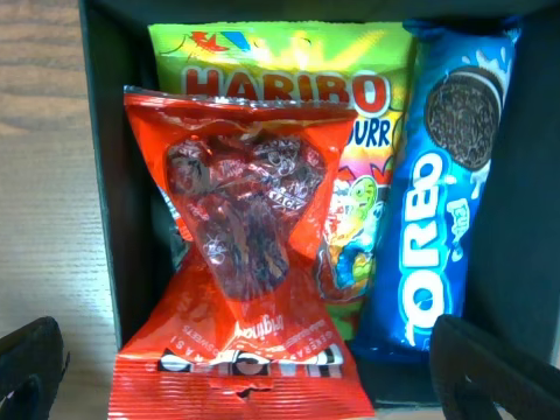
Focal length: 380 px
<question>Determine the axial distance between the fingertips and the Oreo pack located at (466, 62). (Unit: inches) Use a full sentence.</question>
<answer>The approach depth from the fingertips to the Oreo pack located at (466, 62) is about 4.4 in.</answer>
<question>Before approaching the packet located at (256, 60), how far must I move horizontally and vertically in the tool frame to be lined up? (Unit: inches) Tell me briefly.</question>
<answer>Shift 0.3 in right and 2.4 in up.</answer>
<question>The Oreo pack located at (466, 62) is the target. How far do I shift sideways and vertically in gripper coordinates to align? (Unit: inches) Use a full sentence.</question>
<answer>It's 4.0 in right and 2.4 in up in the gripper's frame.</answer>
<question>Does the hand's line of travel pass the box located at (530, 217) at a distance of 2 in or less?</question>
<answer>Nope.</answer>
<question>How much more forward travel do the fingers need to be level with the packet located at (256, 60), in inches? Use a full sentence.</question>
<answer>The remaining forward travel before the fingers are even with the packet located at (256, 60) is 5.3 in.</answer>
